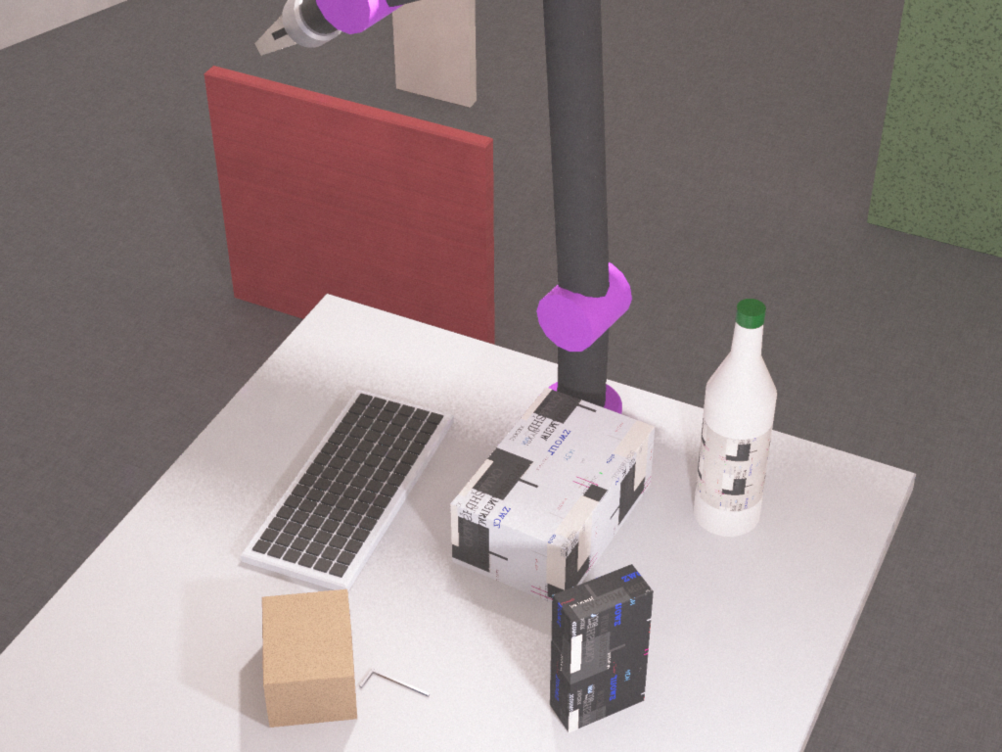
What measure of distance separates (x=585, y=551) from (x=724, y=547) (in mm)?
172

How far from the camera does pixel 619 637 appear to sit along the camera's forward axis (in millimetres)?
1634

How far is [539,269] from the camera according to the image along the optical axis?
375.0 centimetres

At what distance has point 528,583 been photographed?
5.980ft

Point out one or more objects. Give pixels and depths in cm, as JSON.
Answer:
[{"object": "hex key", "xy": [392, 680], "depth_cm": 174.1}, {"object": "keyboard", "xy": [348, 491], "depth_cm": 193.3}]

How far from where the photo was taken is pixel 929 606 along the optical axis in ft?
9.824

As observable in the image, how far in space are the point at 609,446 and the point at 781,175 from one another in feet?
7.520

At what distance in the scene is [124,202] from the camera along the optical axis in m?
3.955

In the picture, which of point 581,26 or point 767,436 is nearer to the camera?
point 581,26

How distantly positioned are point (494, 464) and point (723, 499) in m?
0.258

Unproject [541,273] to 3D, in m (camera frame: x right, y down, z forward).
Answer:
(0.091, -0.228, 3.739)

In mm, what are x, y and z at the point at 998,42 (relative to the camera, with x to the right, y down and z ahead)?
(1030, -690, 3469)

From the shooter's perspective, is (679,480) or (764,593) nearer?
(764,593)

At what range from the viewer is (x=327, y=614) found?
1.723 metres

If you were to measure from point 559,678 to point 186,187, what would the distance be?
2.581 metres

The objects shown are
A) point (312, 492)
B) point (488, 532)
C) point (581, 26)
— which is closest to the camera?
point (581, 26)

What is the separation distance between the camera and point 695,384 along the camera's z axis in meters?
3.453

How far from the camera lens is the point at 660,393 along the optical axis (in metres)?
3.433
